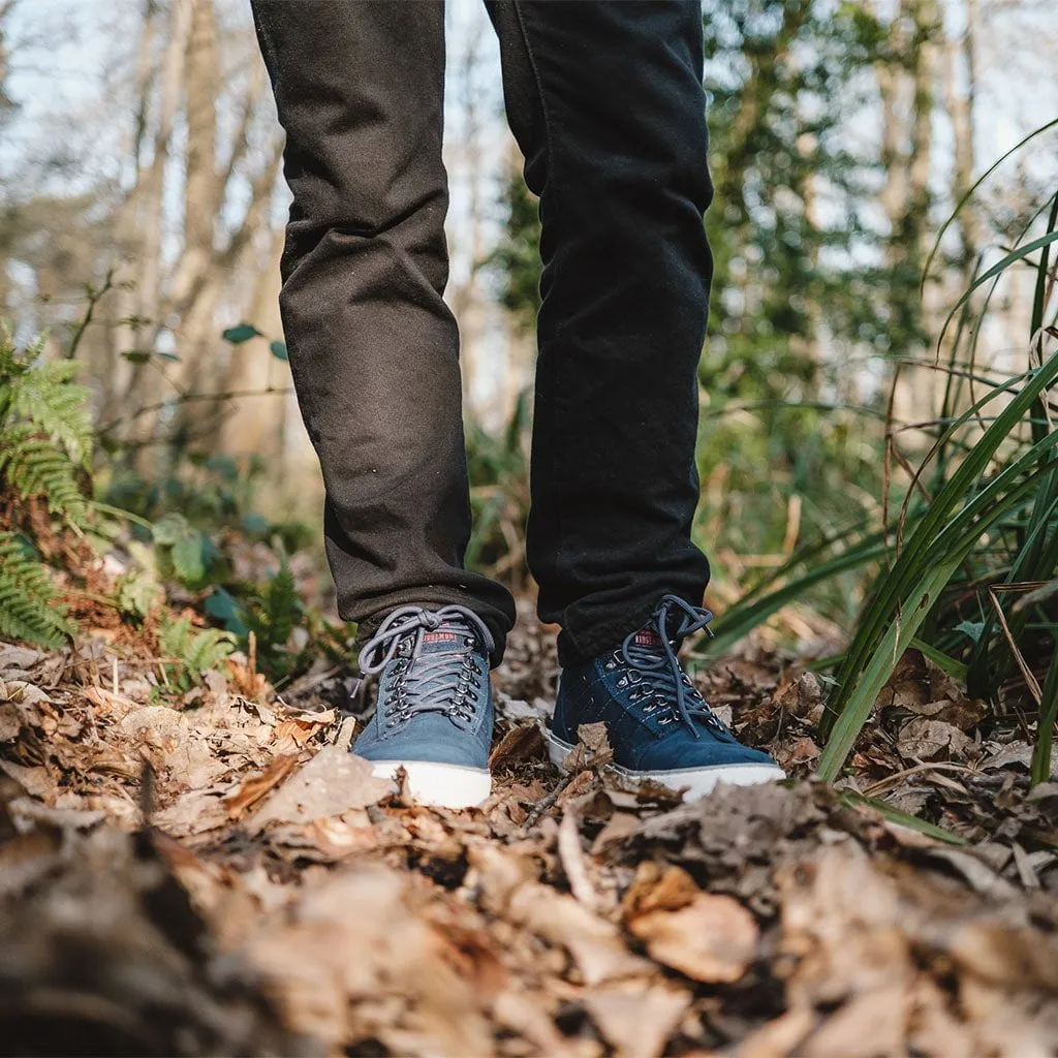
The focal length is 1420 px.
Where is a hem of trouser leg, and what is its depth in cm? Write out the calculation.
Location: (432, 602)
Edges: (341, 615), (510, 629)
Size in pixels = √((510 - 341)² + (629 - 615)²) = 170 px
Actual size ≈ 14.7 cm
Distance from the camera = focal length · actual size / size in pixels = 1420 · 14.7 / 170 = 122.8 cm
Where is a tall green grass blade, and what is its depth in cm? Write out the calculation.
Location: (931, 529)
Edges: (820, 733), (1052, 358)
Size in pixels = √((1052 - 820)² + (733 - 358)²) = 441 px
Actual size ≈ 34.5 cm
Distance from the camera = focal length · actual size / size in pixels = 1420 · 34.5 / 441 = 111.1 cm
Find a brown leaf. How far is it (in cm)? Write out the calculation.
Location: (321, 790)
Edges: (247, 820), (387, 779)
Size in pixels = √((387 - 247)² + (820 - 779)²) = 146 px
Actual size ≈ 10.8 cm
Distance from the camera = focal length · actual size / size in pixels = 1420 · 10.8 / 146 = 105.0 cm
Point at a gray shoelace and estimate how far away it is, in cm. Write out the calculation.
Location: (667, 665)
Edges: (661, 599), (695, 738)
Size in pixels = √((695 - 661)² + (738 - 599)²) = 143 px
Actual size ≈ 11.9 cm
Distance from the camera = focal length · actual size / size in pixels = 1420 · 11.9 / 143 = 118.2 cm
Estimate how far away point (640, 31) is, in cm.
115.3
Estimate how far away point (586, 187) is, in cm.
118.1
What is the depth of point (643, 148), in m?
1.17
